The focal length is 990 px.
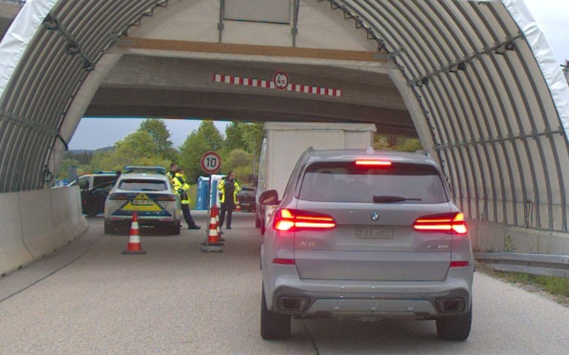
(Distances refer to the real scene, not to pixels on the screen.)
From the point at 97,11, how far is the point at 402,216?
44.5 feet

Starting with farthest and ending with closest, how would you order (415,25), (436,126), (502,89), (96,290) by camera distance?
1. (436,126)
2. (415,25)
3. (502,89)
4. (96,290)

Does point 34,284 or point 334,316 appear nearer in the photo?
point 334,316

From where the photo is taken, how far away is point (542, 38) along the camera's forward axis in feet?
53.8

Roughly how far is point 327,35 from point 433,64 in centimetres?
378

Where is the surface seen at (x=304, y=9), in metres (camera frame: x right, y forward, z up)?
(0.52, 26.21, 4.22)

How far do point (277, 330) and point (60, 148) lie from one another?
17.9 meters

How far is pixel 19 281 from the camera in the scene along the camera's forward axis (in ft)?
47.8

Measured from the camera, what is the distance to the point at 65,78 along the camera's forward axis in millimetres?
22395

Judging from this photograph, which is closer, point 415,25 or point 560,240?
point 560,240

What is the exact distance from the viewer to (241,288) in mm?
13602

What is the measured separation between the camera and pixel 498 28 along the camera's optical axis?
726 inches

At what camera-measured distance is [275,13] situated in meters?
26.1

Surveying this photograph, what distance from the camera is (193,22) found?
84.9 feet

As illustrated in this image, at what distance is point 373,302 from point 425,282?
0.49 meters

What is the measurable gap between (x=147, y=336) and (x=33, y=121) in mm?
12290

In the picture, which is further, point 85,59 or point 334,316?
point 85,59

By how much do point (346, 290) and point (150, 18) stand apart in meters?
18.4

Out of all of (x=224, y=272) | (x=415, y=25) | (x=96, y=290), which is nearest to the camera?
(x=96, y=290)

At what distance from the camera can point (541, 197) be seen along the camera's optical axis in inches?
763

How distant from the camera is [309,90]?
4035 centimetres

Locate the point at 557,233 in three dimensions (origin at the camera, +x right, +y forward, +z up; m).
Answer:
(5.05, 18.01, -1.00)

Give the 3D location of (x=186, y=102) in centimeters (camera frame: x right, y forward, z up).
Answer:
(-411, 4317, 307)
